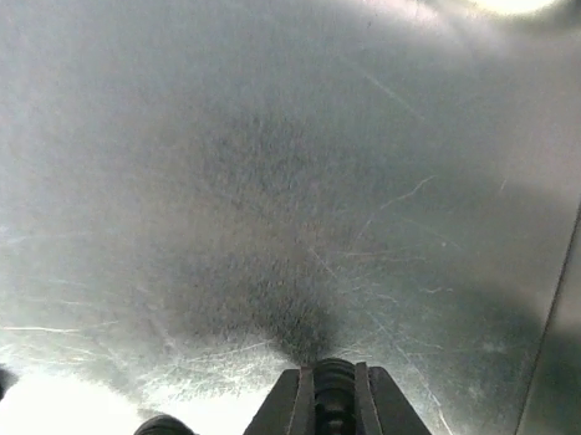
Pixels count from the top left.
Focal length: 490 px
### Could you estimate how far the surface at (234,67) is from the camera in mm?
107

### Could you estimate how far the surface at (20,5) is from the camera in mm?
101

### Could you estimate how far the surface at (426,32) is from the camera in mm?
111

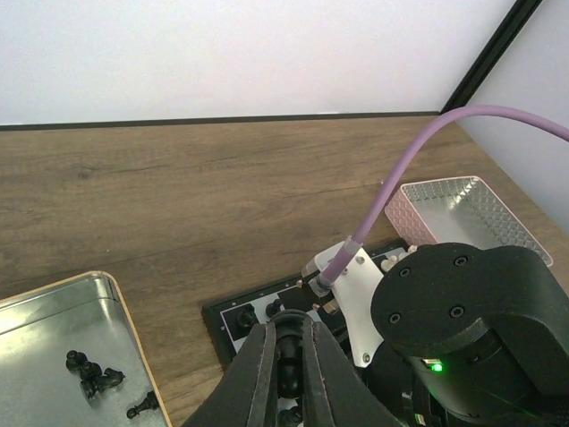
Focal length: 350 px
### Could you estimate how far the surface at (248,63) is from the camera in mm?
544

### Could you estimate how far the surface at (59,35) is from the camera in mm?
420

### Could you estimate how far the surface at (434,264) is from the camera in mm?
157

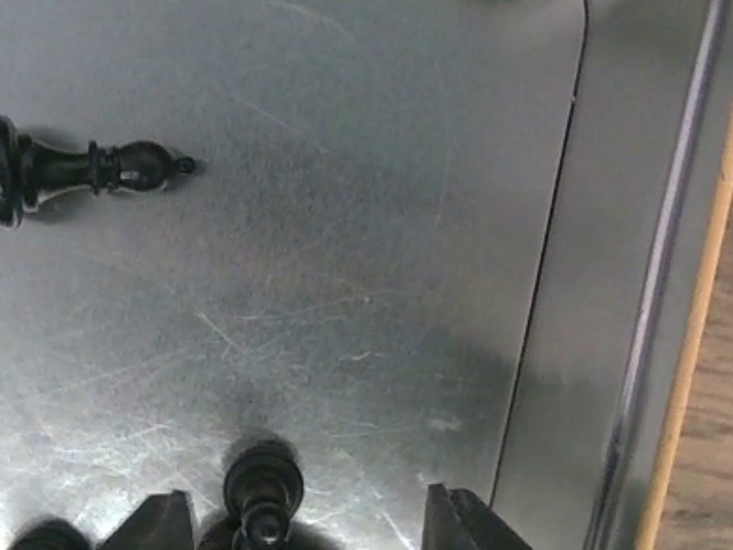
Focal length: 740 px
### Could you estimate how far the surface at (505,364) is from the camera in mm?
155

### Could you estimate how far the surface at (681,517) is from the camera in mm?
170

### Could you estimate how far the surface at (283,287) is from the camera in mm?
145

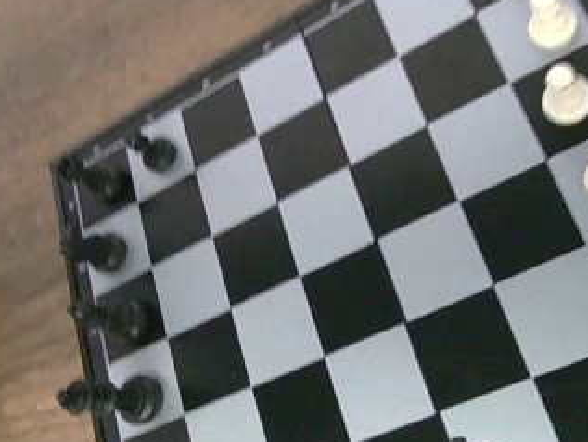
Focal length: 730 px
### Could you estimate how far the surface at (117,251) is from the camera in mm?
309

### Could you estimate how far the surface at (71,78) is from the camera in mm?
382

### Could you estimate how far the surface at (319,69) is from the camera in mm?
289

